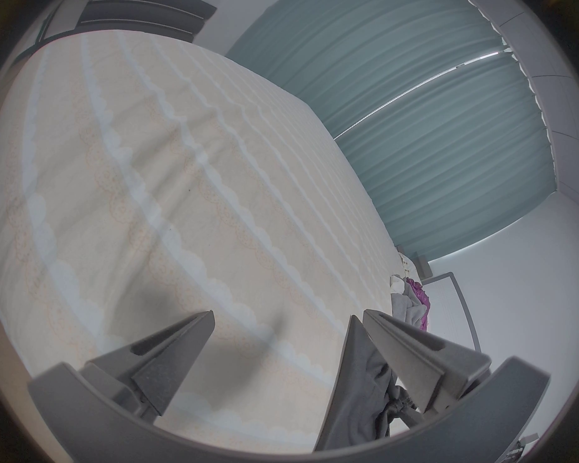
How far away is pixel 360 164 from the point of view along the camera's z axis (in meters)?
1.393

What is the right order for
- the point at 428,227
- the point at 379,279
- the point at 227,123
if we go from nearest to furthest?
the point at 227,123, the point at 379,279, the point at 428,227

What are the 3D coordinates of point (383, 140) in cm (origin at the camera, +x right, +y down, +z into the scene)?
(82.8, -81.1, 121.0)

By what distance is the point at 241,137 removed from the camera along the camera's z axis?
8.72 inches

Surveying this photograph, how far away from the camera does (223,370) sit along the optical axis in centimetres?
8.9

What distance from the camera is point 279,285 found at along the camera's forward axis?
167 millimetres

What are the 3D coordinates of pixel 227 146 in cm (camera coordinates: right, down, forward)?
(-8.1, -11.1, 18.9)

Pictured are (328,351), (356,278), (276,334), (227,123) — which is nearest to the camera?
(276,334)

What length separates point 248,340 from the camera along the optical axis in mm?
115

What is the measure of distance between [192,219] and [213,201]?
30mm

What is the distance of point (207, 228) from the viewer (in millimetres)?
132

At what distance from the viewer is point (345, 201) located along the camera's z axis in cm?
50.8

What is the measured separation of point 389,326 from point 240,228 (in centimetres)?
14.6

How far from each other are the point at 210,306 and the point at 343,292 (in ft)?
0.726

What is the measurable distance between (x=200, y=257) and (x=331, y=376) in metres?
0.209

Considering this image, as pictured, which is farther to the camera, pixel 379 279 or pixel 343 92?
pixel 343 92

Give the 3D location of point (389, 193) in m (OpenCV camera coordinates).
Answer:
(0.968, -0.373, 1.405)

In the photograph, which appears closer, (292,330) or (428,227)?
(292,330)

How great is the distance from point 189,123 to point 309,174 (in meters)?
0.264

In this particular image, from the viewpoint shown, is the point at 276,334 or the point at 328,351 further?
the point at 328,351

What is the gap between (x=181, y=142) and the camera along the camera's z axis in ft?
0.455

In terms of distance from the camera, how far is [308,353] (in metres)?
0.152

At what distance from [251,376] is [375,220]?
0.983m
